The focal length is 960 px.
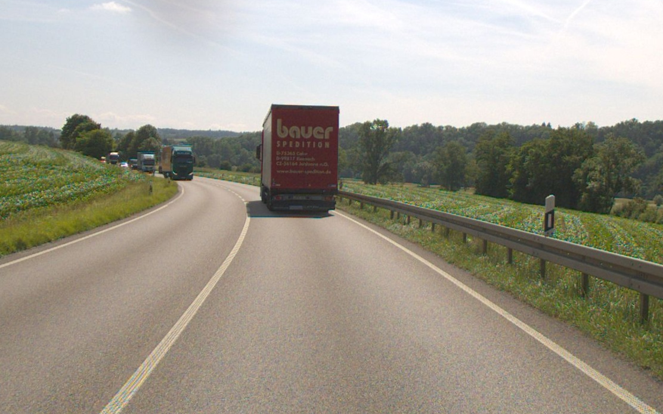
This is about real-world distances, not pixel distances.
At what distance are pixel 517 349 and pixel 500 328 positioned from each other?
3.63 ft

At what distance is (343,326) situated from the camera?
9832 millimetres

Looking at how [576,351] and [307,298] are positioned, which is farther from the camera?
[307,298]

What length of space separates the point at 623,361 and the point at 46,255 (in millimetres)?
12469

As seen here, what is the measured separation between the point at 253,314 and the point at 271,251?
8.55 meters

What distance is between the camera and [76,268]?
15.5 m

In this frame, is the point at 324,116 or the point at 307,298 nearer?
the point at 307,298

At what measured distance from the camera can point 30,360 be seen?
796 cm

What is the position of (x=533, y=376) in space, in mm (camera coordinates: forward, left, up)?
(7452, -1558, -1251)

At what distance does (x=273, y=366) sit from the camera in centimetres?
773

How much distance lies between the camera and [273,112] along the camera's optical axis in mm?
35200

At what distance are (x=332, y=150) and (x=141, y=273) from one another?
20933 mm

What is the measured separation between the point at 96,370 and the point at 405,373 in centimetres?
241

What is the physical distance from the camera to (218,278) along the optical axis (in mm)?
14137

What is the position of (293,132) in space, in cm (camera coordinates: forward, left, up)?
(3525, 141, 261)

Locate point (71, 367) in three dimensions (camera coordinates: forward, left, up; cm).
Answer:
(771, 205, -121)

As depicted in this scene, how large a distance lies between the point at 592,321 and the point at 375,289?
3.77m

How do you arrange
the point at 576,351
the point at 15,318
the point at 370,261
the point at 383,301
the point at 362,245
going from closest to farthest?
1. the point at 576,351
2. the point at 15,318
3. the point at 383,301
4. the point at 370,261
5. the point at 362,245

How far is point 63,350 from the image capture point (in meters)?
8.40

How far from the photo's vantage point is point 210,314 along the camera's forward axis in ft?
34.2

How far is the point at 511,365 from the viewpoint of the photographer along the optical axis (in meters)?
7.80

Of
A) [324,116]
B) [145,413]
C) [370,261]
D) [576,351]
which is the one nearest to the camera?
[145,413]

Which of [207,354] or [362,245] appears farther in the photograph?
[362,245]
